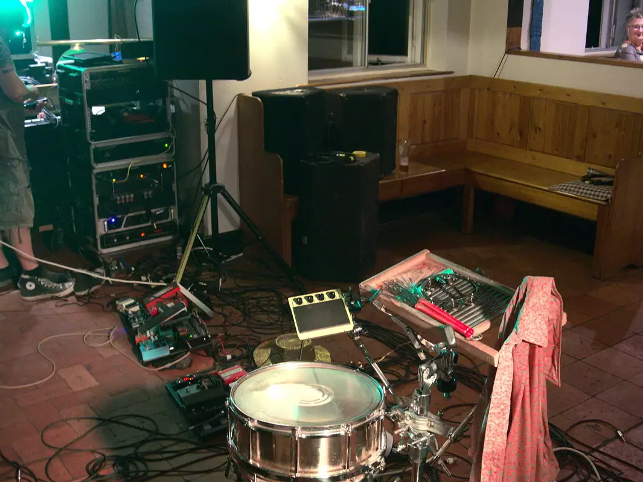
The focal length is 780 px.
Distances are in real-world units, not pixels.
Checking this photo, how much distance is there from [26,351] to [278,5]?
2880 millimetres

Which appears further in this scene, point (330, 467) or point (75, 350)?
point (75, 350)

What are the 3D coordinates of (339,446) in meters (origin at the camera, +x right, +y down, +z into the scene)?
(0.05, 0.59, 2.24)

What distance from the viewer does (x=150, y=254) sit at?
5.56 m

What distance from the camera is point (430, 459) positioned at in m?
2.68

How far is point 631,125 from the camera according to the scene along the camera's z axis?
547 centimetres

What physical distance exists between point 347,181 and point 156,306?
57.7 inches

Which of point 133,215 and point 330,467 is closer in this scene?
point 330,467

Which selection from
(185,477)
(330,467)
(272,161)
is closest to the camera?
(330,467)

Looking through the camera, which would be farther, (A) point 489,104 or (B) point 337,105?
(A) point 489,104

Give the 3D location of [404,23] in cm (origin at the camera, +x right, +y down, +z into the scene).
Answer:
(69, -182, 651)

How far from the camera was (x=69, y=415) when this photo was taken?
3.61 m

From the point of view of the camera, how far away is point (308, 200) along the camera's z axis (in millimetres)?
5052

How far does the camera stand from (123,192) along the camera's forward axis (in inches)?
205

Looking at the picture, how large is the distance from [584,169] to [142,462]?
4.00 m

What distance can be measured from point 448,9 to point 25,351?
14.0 feet

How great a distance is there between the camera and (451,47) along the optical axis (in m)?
6.51

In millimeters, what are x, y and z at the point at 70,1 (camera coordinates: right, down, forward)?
(-2016, -1929, 6166)

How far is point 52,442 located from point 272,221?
91.0 inches

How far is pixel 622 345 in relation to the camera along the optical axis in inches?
171

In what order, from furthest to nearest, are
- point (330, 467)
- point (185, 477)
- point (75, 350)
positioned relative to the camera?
point (75, 350) > point (185, 477) > point (330, 467)

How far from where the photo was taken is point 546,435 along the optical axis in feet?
8.72

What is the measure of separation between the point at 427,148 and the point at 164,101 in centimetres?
226
